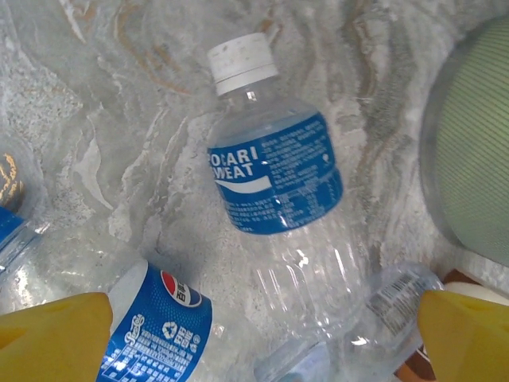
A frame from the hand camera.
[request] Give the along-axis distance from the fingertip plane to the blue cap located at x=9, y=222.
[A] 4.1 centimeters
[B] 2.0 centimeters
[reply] [A] 4.1 centimeters
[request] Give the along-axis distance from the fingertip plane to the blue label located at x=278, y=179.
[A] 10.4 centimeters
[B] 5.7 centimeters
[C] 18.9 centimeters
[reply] [B] 5.7 centimeters
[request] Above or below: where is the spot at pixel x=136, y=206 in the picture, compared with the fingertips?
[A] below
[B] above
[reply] [B] above
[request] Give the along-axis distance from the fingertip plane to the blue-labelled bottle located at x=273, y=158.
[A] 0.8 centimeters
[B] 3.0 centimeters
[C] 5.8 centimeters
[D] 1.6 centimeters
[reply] [C] 5.8 centimeters
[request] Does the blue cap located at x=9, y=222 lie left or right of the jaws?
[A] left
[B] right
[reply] [A] left
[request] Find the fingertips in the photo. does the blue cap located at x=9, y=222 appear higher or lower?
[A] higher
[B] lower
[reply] [A] higher
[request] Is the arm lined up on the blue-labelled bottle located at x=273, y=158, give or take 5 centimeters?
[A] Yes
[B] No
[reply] [A] Yes
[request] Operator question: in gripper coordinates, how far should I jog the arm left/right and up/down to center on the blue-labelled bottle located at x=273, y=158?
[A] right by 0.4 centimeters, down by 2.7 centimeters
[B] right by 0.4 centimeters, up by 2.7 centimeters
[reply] [B] right by 0.4 centimeters, up by 2.7 centimeters
